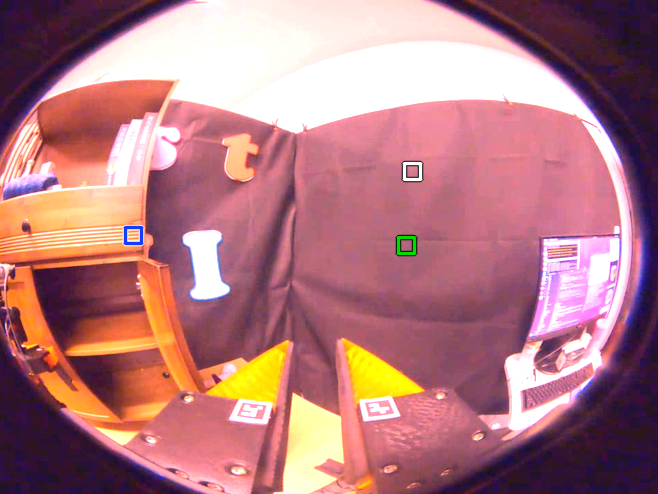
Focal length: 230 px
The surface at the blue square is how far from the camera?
28.5 centimeters
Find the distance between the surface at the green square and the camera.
74.6 centimeters
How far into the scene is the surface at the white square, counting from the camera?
73.9 centimeters
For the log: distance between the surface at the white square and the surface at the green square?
31.7 centimeters
